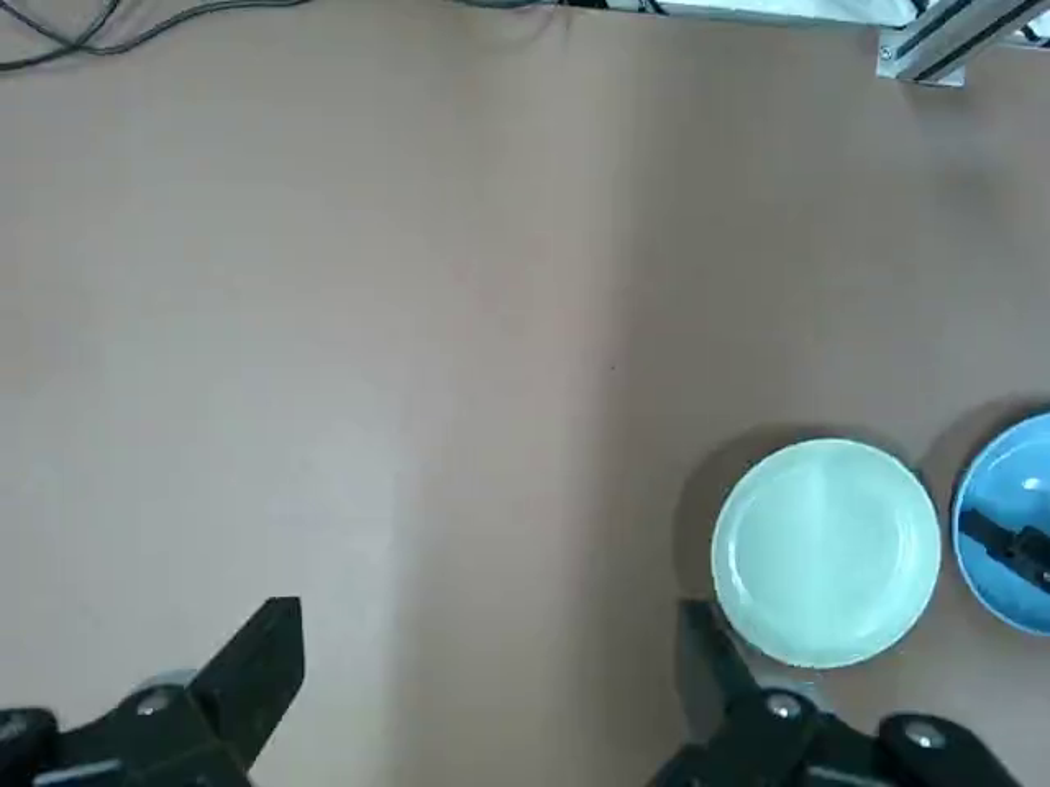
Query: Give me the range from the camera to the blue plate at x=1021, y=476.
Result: 56.0 cm
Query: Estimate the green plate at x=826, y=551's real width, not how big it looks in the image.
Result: 20.1 cm
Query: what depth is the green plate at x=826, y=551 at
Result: 55.4 cm
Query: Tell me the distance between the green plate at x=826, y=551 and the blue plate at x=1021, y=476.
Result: 18.9 cm
